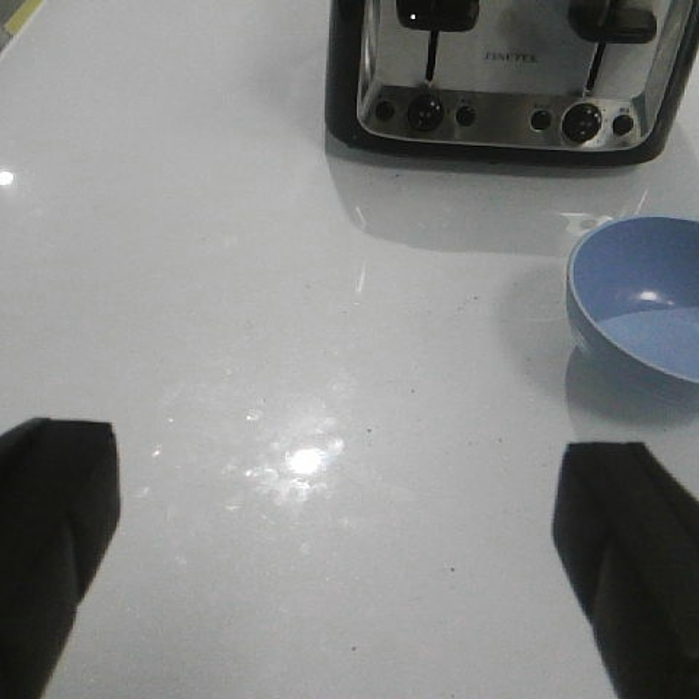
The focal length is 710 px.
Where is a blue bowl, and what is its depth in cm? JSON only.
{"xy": [680, 306], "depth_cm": 45.7}
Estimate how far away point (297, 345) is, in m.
0.437
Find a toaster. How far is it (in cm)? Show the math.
Location: (539, 80)
Edge pixels: (326, 82), (685, 82)
Apparent size = 685 - 326 = 359 px
Actual size ≈ 25.6 cm
Depth = focal length * actual size / apparent size = 710 * 25.6 / 359 = 50.6 cm
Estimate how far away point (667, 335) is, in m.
0.447
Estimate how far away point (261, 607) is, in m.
0.328
